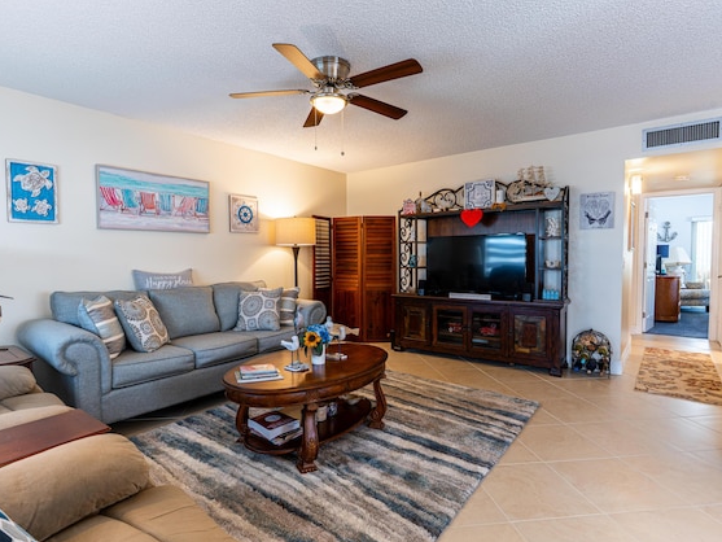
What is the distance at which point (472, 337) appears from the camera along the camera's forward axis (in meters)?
4.51

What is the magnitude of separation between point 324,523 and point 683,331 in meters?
7.02

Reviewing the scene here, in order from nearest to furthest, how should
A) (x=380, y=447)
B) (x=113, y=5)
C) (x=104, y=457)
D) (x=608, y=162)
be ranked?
(x=104, y=457)
(x=113, y=5)
(x=380, y=447)
(x=608, y=162)

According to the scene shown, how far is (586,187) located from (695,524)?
10.7 feet

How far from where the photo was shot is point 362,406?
9.46 ft

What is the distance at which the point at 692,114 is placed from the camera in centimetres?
368

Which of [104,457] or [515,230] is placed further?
[515,230]

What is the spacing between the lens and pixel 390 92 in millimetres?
3058

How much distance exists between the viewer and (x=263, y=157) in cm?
475

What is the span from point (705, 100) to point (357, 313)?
4.06 m

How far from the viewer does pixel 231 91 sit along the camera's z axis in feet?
9.78

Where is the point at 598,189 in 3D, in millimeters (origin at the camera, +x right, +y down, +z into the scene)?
(2455, -839, 4204)

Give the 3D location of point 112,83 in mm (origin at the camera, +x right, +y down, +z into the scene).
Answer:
(-1786, -1341, 2792)

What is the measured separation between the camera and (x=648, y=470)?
2.33 metres

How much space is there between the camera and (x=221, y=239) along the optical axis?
14.2 ft

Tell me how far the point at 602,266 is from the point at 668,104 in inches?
61.6

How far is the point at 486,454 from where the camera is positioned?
96.9 inches

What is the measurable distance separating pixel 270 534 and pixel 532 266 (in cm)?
377

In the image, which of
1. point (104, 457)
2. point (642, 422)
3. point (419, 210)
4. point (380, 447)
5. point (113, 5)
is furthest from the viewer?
point (419, 210)

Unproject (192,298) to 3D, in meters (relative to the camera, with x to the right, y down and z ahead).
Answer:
(-1.58, 0.26, 3.68)

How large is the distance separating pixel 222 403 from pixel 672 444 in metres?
3.23

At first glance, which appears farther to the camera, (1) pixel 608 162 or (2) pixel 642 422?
(1) pixel 608 162

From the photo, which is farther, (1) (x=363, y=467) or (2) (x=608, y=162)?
(2) (x=608, y=162)
